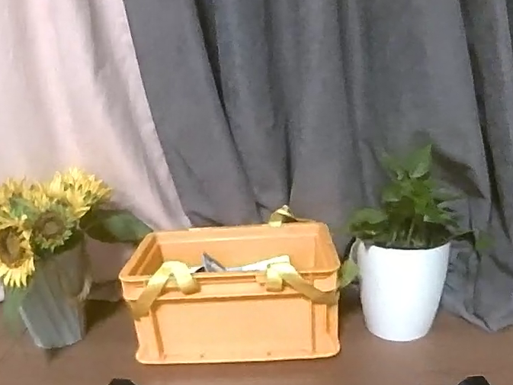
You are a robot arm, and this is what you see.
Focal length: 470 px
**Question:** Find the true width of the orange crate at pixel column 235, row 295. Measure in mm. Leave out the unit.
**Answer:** 284

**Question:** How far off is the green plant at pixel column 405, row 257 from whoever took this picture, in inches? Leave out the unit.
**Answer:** 24.2

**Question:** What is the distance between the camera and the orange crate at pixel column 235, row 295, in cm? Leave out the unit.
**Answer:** 60.3

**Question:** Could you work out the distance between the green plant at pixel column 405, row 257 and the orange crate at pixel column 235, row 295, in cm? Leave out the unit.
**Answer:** 22.9

